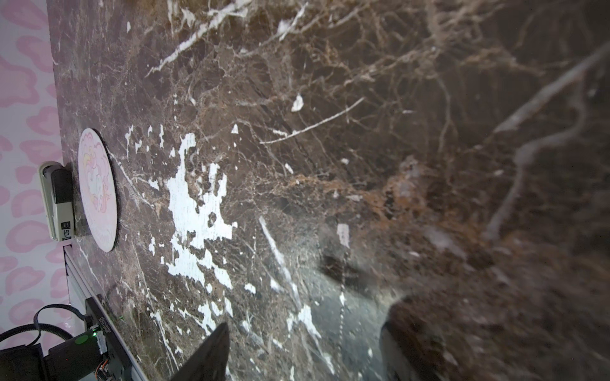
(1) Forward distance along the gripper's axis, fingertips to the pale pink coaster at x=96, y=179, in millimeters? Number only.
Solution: 231
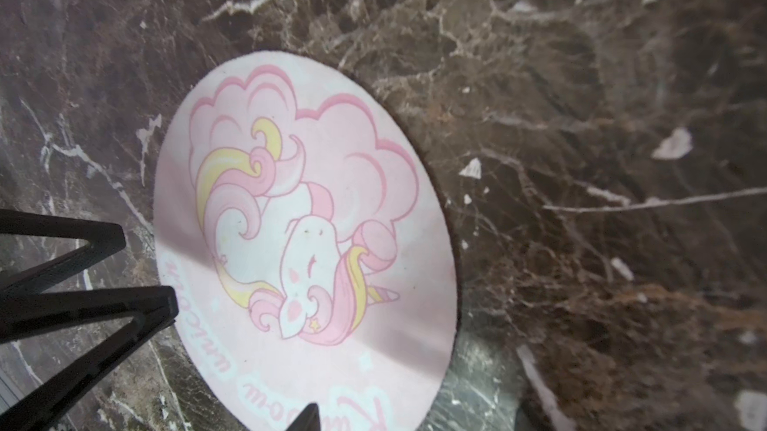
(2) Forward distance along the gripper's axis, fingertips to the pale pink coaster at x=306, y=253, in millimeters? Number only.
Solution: 48
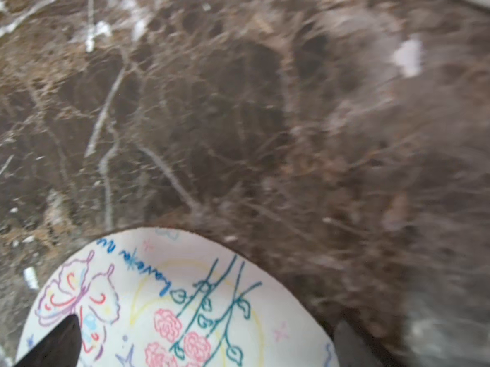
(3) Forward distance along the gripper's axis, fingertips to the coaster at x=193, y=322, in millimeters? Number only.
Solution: 10
